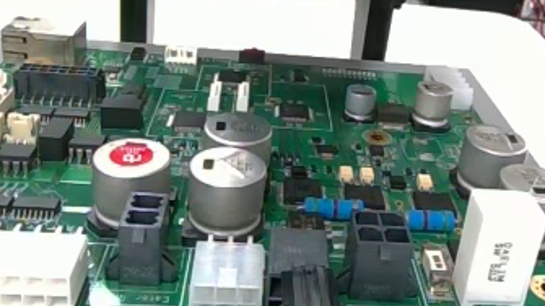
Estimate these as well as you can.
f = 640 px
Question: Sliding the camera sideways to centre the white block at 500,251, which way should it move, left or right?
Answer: Right.

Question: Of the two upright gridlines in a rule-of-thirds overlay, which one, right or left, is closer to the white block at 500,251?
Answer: Right.

